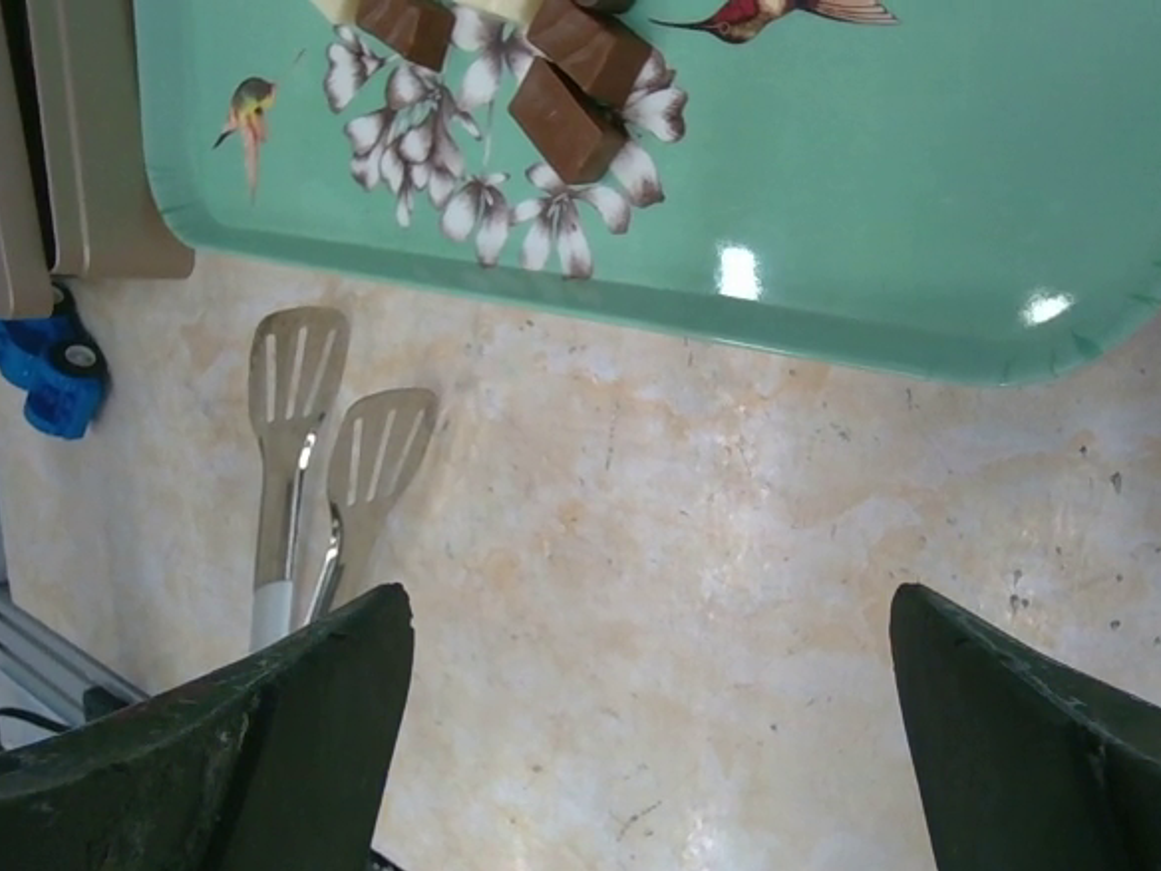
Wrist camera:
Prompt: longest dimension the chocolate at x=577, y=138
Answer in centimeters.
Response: 3.8 cm

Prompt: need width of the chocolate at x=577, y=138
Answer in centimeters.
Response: 2.3 cm

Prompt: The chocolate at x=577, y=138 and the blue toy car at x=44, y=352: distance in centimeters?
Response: 41.5 cm

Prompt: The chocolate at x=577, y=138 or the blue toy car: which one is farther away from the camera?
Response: the blue toy car

